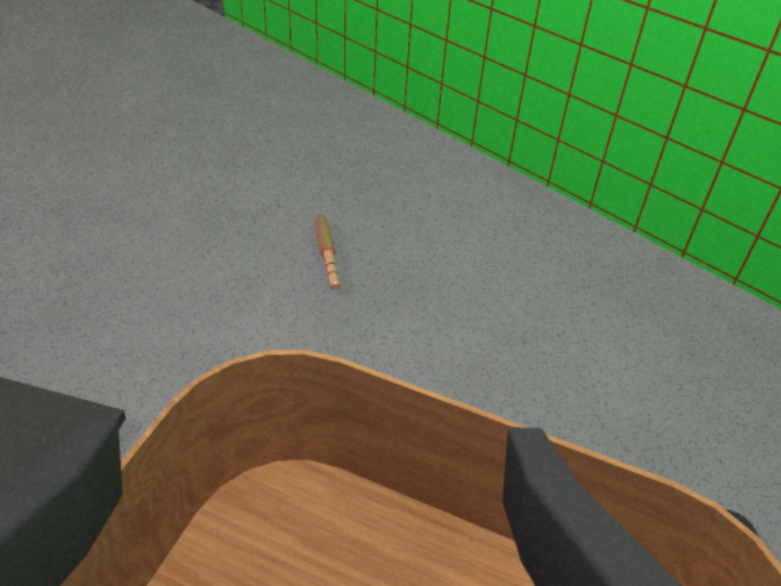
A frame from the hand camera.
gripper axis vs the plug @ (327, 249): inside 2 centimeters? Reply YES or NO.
NO

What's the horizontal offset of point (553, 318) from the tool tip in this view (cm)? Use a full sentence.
The off-center distance of point (553, 318) from the gripper centerline is 11.5 centimeters right.

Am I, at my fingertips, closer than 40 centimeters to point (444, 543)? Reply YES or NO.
YES

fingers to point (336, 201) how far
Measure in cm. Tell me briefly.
The separation between the fingertips and point (336, 201) measures 35.3 centimeters.

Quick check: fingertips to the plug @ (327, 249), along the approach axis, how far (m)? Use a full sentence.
Looking down the gripper's axis, the fingertips are behind the plug @ (327, 249) by 0.299 meters.

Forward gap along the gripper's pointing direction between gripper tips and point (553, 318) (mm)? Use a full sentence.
The axial distance from the jaws to point (553, 318) is 264 millimeters.

